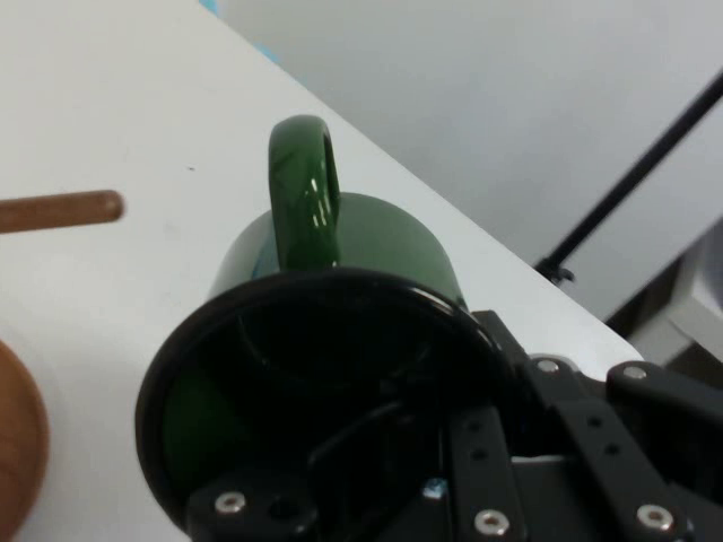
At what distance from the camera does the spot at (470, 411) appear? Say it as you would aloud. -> One hundred twenty-nine millimetres
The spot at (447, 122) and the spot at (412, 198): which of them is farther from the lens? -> The spot at (447, 122)
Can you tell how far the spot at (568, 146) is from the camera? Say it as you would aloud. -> Nine hundred ninety-one millimetres
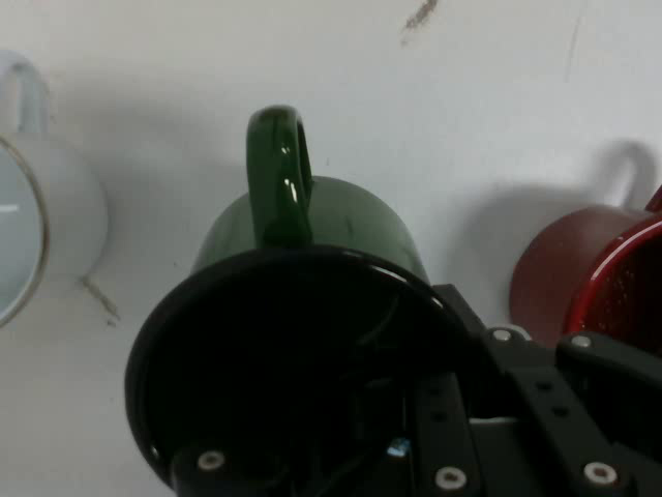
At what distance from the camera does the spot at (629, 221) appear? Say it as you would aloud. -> Two hundred forty-nine millimetres
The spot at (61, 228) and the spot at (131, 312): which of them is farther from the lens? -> The spot at (131, 312)
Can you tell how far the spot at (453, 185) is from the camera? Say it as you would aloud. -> Three hundred seven millimetres
